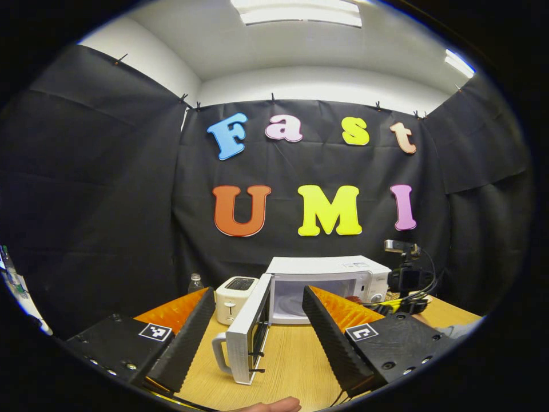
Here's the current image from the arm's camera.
the depth at the point at [228, 130] (centimetres)?
Around 102.3 cm.

The point at [231, 150] — depth (centimetres)?
Around 99.8 cm.

Depth of the point at [114, 157] from the viewer (centimetres)?
Around 56.1 cm.

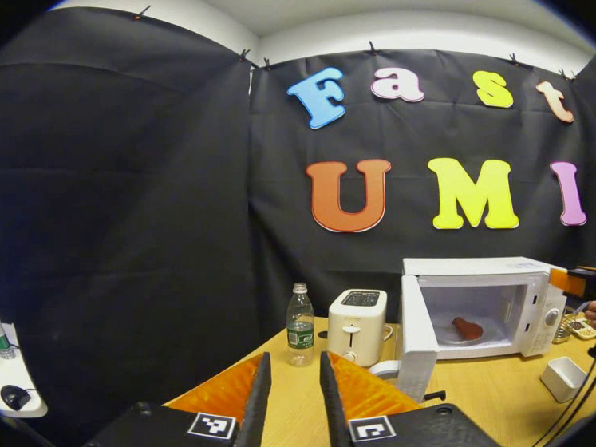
the depth at the point at [273, 96] (centimetres)?
Around 103.0 cm.

The point at [185, 95] — depth (centimetres)?
Around 75.8 cm.

Depth of the point at [349, 417] from the viewer (centimetres)?
Around 6.6 cm.

